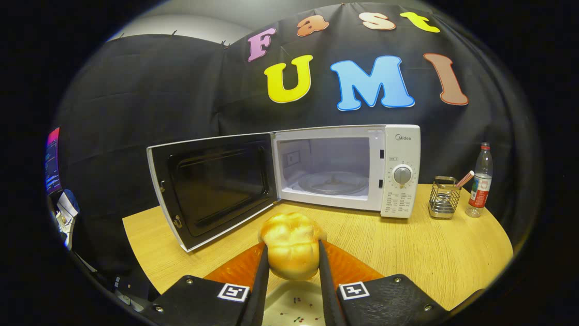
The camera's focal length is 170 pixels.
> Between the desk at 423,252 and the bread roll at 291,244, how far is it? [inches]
approx 11.4in
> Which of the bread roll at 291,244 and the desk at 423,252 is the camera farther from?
I'd go with the desk.
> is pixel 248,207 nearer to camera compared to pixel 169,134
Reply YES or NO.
YES
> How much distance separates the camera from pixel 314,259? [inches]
I'd say 4.3in.
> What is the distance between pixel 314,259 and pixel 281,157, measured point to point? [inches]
My estimate is 16.5in.
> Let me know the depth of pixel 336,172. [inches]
Roughly 24.7in.
